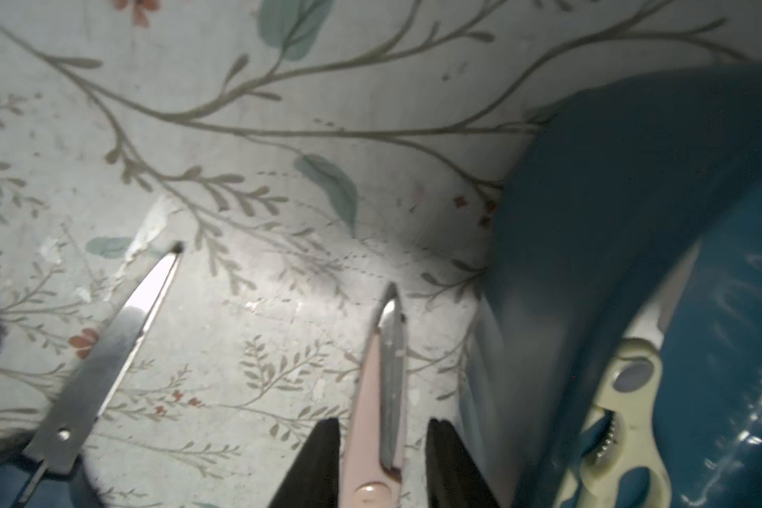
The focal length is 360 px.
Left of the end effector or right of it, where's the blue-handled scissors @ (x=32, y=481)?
From what I can see, left.

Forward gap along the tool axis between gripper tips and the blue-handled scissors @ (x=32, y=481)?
About 1.6 centimeters.

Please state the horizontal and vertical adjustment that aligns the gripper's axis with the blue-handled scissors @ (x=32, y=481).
Move 13.2 centimeters left and 4.7 centimeters down.

